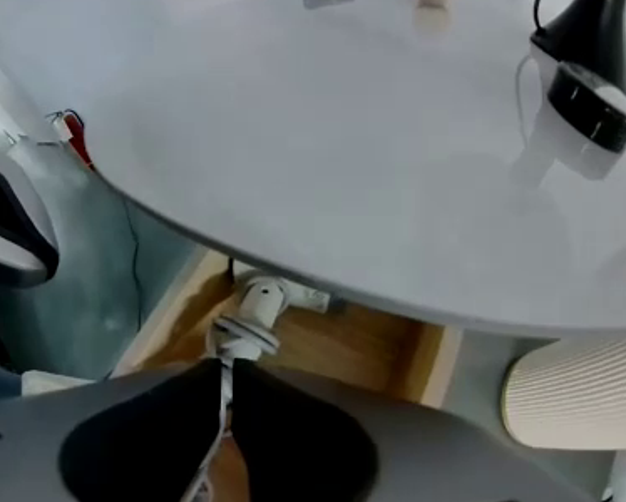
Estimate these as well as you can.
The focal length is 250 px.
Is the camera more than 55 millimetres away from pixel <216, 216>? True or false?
True
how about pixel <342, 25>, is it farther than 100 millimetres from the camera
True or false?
True
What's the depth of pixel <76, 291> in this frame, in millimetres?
Close to 877 millimetres.
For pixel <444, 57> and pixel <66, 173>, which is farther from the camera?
The farther one is pixel <66, 173>.
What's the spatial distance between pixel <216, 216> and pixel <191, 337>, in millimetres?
Roughly 193 millimetres in a straight line.
